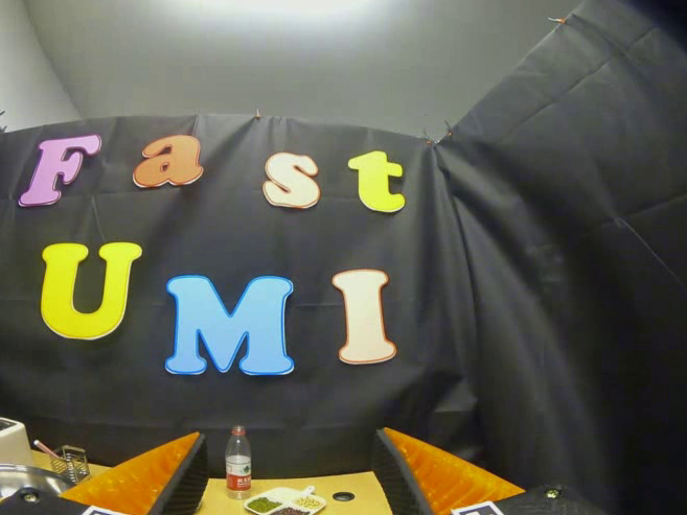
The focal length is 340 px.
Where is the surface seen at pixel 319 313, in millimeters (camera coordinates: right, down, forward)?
(-64, 173, 893)

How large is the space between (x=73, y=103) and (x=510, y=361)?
3.182m

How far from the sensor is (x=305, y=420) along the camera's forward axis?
775 millimetres

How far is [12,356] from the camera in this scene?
0.568 metres

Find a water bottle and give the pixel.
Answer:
(238, 463)

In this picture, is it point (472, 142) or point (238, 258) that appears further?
point (472, 142)

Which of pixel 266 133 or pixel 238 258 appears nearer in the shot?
pixel 238 258

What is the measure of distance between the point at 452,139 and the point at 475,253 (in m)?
0.547

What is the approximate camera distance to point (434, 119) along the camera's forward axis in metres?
2.458

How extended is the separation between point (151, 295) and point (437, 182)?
1015 millimetres

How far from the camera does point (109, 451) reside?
581 mm

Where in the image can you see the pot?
(3, 485)

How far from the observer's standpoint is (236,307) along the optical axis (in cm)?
84.1

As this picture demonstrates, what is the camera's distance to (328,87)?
224.9 centimetres

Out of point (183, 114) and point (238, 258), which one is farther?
point (183, 114)

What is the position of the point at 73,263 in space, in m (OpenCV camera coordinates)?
(-0.768, -0.008, 0.735)

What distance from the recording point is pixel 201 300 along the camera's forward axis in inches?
32.33

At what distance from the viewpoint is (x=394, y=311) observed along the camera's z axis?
942mm

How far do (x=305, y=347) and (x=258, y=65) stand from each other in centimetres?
224.5
